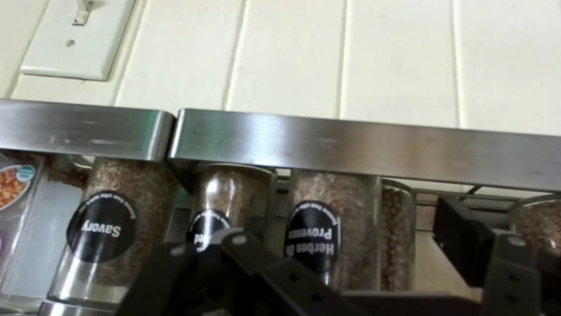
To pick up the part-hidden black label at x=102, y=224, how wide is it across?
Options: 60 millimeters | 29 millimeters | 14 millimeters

29 millimeters

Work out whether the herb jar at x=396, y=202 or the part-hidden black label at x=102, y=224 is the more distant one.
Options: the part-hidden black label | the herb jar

the herb jar

